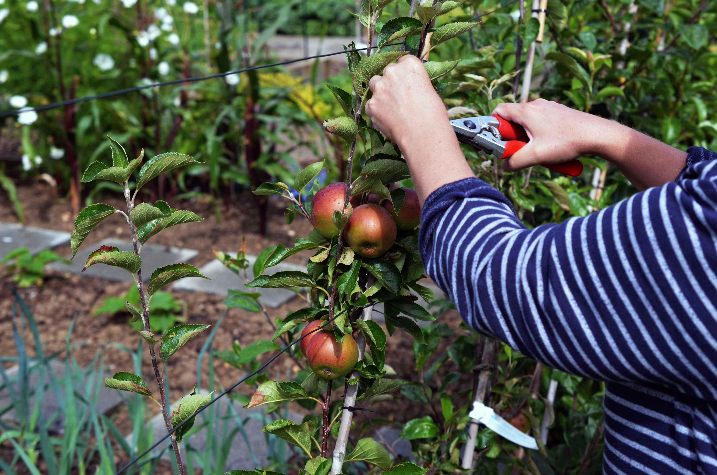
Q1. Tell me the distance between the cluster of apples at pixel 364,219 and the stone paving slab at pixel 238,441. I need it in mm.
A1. 1012 millimetres

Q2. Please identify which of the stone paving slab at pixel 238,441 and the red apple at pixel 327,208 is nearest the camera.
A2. the red apple

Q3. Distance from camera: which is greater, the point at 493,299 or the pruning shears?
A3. the pruning shears

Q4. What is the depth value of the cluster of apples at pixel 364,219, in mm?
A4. 985 millimetres

